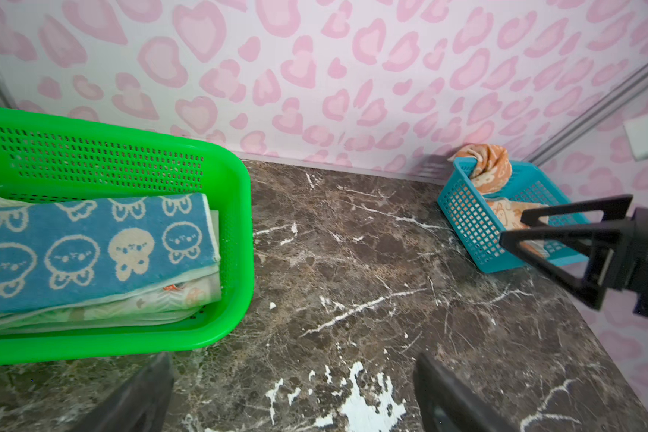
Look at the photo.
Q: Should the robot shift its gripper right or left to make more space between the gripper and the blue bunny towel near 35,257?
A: right
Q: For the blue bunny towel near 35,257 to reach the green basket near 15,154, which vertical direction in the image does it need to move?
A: up
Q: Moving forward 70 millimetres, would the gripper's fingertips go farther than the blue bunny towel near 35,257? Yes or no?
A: No.
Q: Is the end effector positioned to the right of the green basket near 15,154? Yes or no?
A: Yes.
